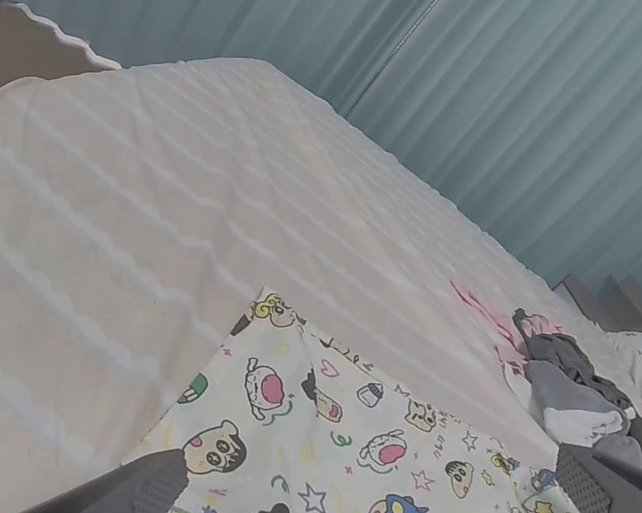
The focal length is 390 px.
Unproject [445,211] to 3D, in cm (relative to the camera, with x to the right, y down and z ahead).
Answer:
(37.1, -13.6, 113.8)

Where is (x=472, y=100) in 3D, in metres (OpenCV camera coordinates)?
(0.555, -0.588, 1.330)

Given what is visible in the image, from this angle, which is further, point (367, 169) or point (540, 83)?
point (540, 83)

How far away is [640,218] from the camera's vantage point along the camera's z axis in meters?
1.430

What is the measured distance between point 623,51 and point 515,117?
514mm

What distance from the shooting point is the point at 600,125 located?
1276 mm

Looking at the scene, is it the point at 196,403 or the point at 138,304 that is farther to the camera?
the point at 138,304

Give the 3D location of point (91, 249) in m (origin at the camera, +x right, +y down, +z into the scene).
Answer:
(-0.205, -0.006, 0.326)

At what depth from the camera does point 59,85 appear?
46.9 centimetres

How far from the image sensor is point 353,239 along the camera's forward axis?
2.074ft

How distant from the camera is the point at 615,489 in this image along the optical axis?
5.8 cm

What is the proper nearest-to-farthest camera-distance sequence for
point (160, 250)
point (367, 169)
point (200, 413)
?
point (200, 413) → point (160, 250) → point (367, 169)

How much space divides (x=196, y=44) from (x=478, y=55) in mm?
1057

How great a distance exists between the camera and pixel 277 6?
1.273m

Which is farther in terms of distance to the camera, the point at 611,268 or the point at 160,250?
the point at 611,268

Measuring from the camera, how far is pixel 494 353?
622 millimetres

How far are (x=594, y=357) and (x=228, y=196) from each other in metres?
1.146

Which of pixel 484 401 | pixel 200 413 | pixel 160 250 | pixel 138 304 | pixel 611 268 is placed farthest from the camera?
pixel 611 268

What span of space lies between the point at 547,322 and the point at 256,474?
0.761 m

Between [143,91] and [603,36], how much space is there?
151.7 cm

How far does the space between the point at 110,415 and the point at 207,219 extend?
262 millimetres

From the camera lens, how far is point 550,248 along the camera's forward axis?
5.177 ft

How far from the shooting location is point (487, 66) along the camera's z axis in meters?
1.258
